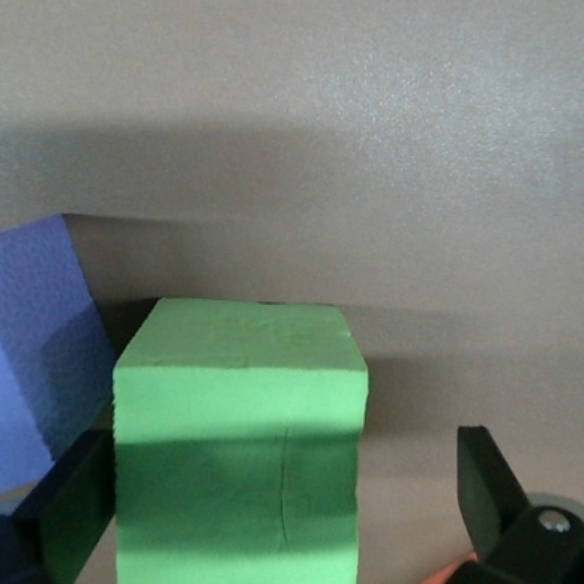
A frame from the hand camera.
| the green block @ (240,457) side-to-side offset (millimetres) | left: 10 |
